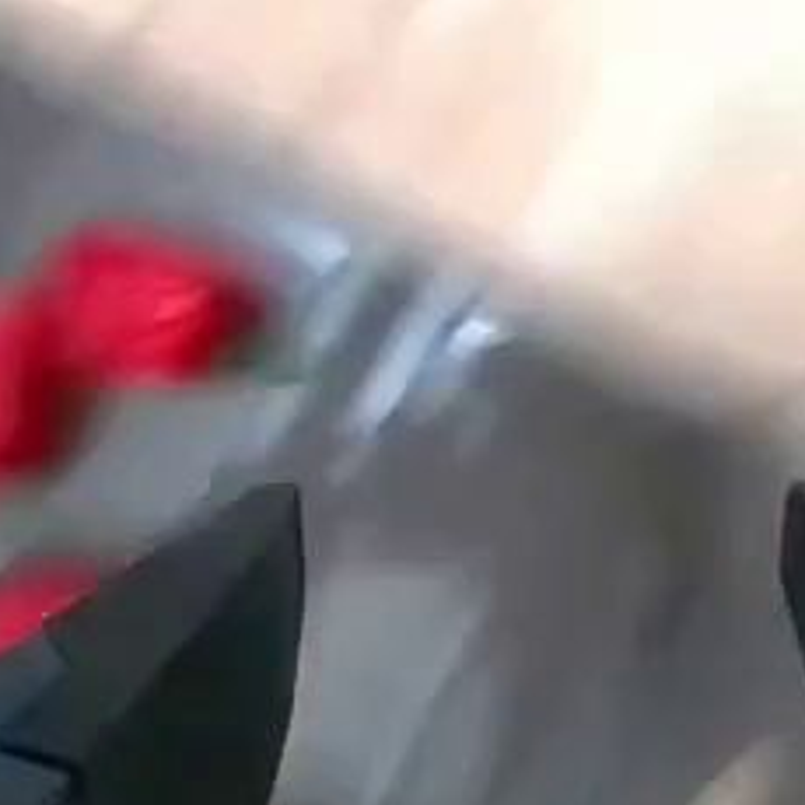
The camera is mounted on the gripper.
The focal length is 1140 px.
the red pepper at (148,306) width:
2.4 centimeters.
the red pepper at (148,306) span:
3.4 centimeters.
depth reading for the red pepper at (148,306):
17.1 centimeters.
